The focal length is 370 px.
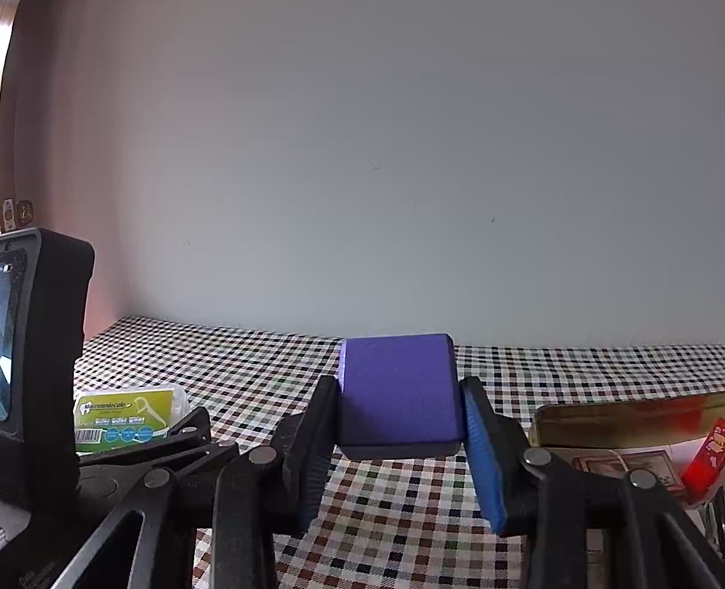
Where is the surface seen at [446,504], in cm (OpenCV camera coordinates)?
(4.8, 12.8, 19.1)

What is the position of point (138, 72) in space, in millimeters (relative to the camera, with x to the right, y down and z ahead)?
(-338, -320, 388)

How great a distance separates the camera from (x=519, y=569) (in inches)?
5.44

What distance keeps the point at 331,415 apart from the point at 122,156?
0.550 metres

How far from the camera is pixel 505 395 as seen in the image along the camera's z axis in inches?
11.54

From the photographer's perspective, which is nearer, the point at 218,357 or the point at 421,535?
the point at 421,535

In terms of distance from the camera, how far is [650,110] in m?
0.244

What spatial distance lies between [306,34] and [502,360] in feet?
1.329

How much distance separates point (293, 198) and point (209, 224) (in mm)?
127

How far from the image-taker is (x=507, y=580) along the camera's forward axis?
133mm

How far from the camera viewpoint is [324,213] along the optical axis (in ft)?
1.260

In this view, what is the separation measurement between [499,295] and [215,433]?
11.79 inches

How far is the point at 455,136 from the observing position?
12.60 inches

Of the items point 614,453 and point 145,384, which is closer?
point 614,453

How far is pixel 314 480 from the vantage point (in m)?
0.080

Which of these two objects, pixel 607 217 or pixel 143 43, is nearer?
pixel 607 217

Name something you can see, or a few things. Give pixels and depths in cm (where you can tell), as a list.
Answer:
- purple block (398, 392): 10.8 cm
- gold tin tray (660, 405): 17.3 cm
- red block (709, 455)

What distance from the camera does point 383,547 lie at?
0.166 m
